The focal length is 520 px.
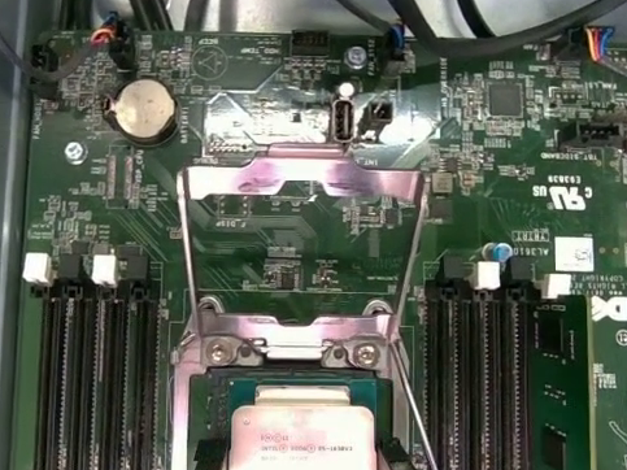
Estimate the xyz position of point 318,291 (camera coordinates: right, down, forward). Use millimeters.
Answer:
(1, 19, 170)

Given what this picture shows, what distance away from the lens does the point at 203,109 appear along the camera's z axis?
0.174 metres

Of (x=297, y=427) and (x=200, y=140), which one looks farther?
(x=200, y=140)

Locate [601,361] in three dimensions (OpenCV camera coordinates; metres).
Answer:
(0.095, 0.042, 0.176)

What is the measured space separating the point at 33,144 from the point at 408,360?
0.144 m

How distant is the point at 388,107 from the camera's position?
0.170m

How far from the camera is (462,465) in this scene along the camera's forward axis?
0.541 ft

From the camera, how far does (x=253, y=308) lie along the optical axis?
0.168m

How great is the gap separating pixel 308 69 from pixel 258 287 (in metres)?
0.077

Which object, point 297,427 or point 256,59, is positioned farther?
point 256,59

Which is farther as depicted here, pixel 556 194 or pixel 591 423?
pixel 556 194

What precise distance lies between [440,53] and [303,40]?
45 millimetres

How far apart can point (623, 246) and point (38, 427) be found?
0.662ft

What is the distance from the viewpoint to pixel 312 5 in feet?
0.644

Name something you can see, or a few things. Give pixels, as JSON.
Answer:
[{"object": "cpu cover", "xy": [301, 174]}]

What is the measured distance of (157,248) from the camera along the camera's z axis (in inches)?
6.58

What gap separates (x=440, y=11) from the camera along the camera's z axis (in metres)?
0.200

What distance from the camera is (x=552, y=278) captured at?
0.156m
